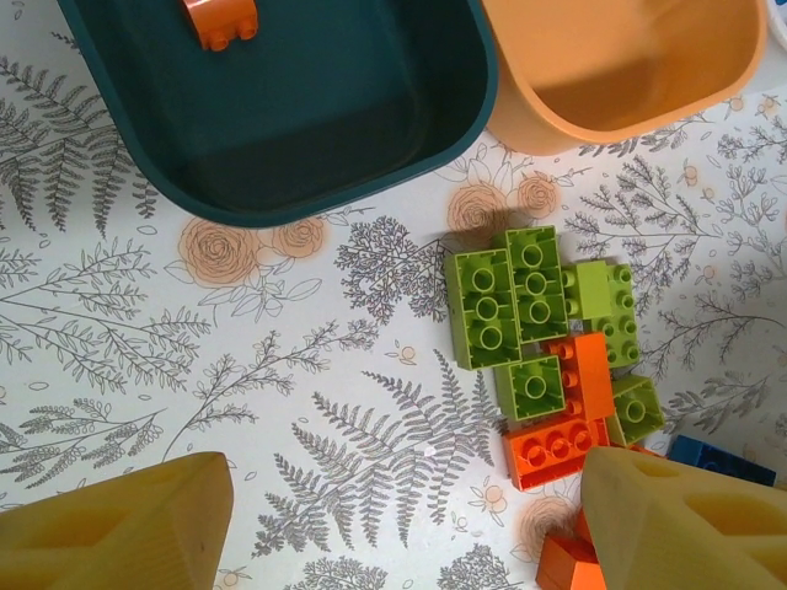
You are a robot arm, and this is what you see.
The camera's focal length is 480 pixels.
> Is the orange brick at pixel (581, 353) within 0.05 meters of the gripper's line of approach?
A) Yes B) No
B
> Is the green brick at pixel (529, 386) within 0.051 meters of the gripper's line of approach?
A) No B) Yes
A
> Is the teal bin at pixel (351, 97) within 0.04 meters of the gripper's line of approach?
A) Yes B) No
B
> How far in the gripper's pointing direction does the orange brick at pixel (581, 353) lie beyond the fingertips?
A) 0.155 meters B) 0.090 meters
A
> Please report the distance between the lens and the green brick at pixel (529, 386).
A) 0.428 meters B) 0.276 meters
B
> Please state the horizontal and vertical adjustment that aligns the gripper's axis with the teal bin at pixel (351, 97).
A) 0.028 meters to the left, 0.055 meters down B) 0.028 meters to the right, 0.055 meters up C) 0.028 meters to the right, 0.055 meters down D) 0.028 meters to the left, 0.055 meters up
D
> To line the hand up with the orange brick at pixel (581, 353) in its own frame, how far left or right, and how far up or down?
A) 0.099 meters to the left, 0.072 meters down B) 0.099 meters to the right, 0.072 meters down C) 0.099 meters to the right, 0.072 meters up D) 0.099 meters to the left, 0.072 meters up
B
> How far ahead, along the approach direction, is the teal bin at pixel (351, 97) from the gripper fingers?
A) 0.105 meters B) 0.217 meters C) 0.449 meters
B
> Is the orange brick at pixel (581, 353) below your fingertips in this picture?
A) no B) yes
A
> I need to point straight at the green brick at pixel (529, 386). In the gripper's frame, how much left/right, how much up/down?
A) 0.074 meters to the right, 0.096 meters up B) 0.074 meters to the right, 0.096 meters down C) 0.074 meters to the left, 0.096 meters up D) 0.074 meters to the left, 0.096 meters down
B
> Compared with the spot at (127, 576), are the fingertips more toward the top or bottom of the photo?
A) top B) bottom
A
